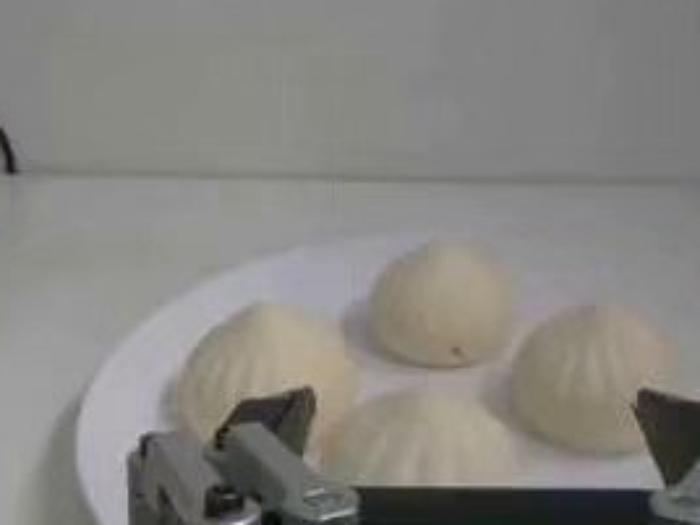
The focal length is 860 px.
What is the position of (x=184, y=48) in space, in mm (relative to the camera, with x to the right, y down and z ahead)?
(-127, -166, 668)

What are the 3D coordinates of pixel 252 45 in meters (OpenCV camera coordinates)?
(-0.075, -0.168, 0.662)

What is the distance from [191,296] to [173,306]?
0.014 m

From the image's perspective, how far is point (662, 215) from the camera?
65.9 cm

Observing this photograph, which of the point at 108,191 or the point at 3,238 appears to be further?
the point at 108,191

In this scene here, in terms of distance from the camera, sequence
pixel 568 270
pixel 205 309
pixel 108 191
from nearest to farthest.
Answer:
pixel 205 309 < pixel 568 270 < pixel 108 191

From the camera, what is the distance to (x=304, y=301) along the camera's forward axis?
49.7 cm

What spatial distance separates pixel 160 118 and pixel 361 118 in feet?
0.528

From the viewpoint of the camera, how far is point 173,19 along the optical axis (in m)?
0.658

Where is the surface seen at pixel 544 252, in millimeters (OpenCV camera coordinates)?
(137, -8, 592)

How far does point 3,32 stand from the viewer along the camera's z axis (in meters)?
0.676

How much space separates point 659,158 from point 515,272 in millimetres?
211

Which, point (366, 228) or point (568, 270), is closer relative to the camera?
point (568, 270)

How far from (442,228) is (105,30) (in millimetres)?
300

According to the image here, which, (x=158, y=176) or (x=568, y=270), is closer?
(x=568, y=270)

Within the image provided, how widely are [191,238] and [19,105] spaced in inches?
7.88

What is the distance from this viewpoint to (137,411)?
40.9cm

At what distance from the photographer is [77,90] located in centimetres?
69.2

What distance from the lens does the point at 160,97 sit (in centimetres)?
68.8

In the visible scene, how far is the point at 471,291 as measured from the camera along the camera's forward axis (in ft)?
1.447

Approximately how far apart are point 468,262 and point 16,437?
9.26 inches

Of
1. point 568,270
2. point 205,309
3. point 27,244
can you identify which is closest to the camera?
point 205,309

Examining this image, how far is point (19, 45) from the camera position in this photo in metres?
0.680
